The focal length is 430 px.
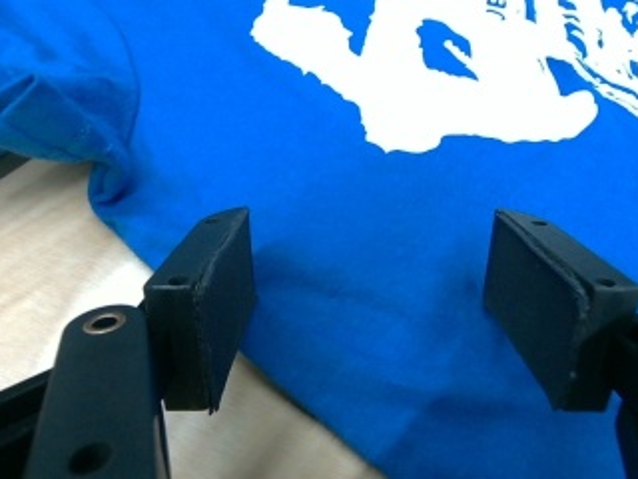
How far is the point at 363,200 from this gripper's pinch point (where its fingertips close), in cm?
1.9

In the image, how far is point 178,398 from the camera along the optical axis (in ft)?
0.235

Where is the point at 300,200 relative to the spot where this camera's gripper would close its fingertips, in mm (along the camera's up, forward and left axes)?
(18, 5, 19)

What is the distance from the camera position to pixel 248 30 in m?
0.149

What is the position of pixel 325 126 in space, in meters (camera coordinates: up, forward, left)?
(0.034, 0.132, -0.002)

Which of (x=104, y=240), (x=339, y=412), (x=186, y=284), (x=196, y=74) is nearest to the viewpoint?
(x=186, y=284)

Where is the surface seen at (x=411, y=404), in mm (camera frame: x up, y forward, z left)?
(-36, 95, -21)

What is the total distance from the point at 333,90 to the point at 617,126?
0.091 meters

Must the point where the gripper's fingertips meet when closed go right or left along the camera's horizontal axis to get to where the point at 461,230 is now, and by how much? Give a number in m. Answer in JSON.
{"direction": "right", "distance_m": 0.021}

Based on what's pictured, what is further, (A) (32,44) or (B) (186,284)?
(A) (32,44)

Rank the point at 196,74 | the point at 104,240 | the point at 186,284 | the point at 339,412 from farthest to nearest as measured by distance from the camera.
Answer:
the point at 196,74
the point at 104,240
the point at 339,412
the point at 186,284

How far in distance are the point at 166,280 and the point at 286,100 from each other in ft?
0.278

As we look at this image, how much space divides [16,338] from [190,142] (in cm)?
6.6

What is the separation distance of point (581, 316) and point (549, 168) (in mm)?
74

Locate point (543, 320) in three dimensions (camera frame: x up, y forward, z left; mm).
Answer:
(-14, 75, -40)

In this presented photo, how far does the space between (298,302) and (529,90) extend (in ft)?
0.341

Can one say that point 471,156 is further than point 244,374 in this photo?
Yes

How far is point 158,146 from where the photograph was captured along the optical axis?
12.2 centimetres

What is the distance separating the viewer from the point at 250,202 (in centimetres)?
11.0

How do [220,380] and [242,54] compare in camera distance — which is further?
[242,54]

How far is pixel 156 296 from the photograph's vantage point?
6.7 cm

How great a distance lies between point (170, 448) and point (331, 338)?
0.042 metres

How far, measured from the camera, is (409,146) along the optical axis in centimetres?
12.9

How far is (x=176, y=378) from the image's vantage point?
0.071 meters

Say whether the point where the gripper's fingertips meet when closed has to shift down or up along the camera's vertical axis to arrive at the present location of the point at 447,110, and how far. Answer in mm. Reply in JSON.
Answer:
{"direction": "up", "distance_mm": 48}

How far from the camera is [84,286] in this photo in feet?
0.363

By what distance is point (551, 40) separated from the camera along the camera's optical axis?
15.2 cm
